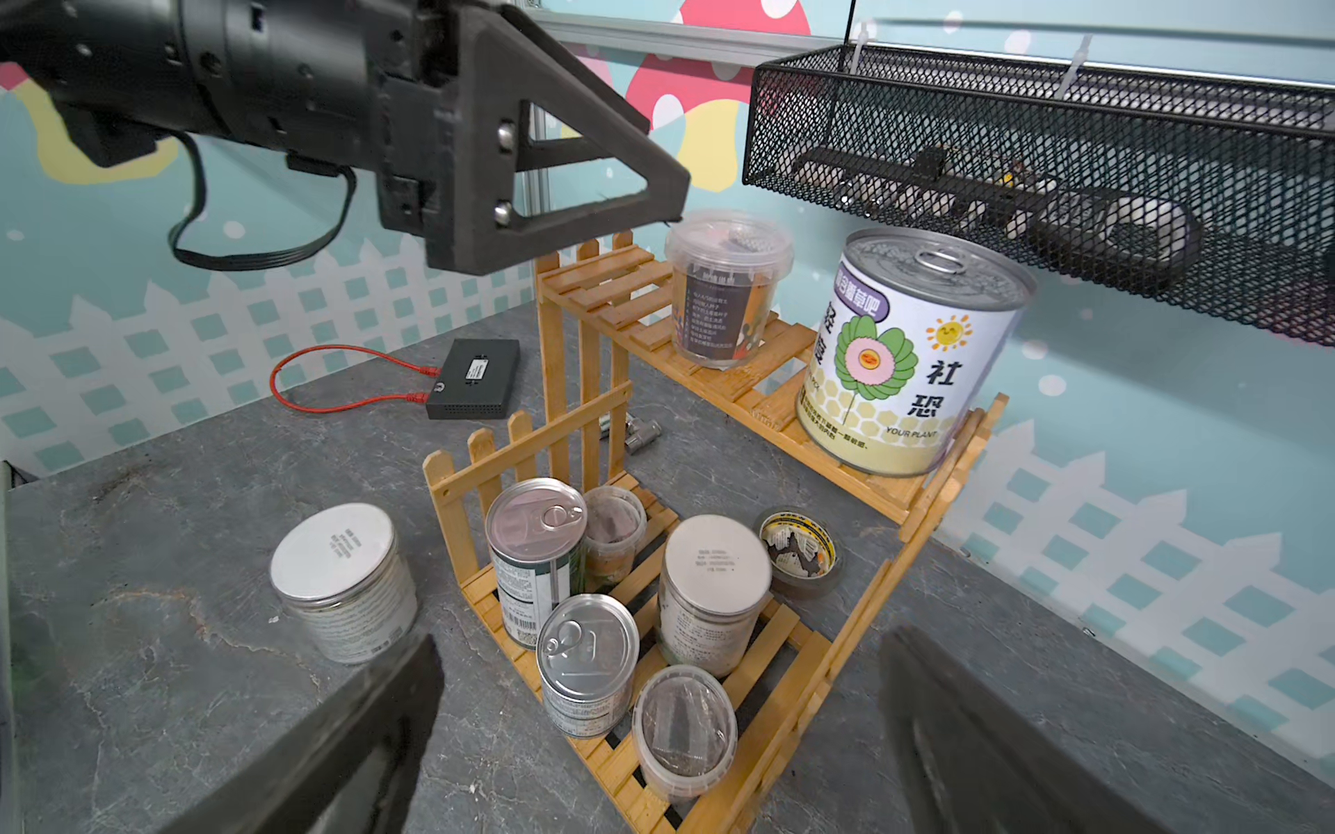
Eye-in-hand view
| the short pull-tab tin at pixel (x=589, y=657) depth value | 14in |
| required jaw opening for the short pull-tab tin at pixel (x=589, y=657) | 3in |
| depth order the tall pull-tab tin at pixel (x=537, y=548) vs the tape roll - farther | the tape roll |
